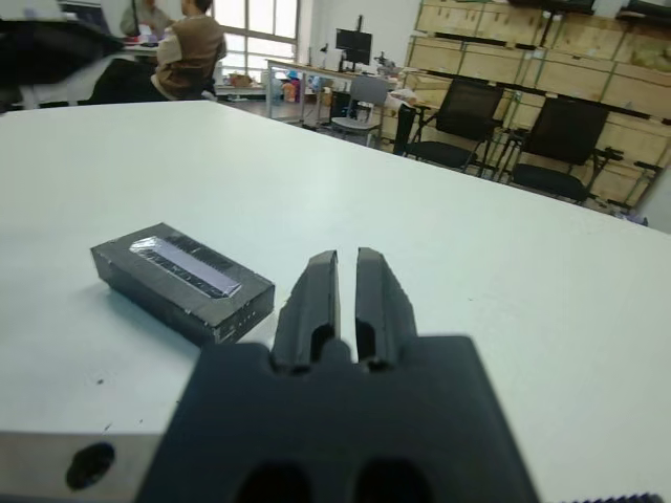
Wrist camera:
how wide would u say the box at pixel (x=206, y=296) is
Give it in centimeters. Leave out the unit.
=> 6.3
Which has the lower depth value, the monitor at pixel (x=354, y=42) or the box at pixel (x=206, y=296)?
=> box
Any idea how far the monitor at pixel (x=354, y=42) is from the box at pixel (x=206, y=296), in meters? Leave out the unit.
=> 4.261
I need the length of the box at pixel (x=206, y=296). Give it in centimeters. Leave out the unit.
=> 12.1
